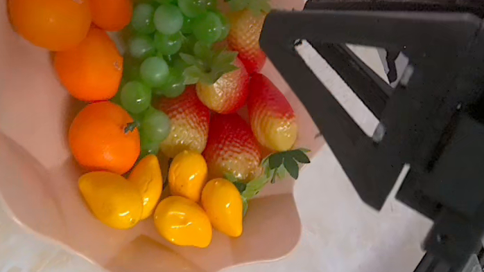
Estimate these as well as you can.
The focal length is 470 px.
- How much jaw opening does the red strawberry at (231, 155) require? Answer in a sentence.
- The physical width of the red strawberry at (231, 155) comes out to 3.8 centimetres.
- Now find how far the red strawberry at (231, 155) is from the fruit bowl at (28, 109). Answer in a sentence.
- The Euclidean distance from the fruit bowl at (28, 109) to the red strawberry at (231, 155) measures 12.9 centimetres.
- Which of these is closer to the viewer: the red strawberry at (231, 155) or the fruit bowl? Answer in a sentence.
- Out of the red strawberry at (231, 155) and the fruit bowl, closest to the camera is the fruit bowl.
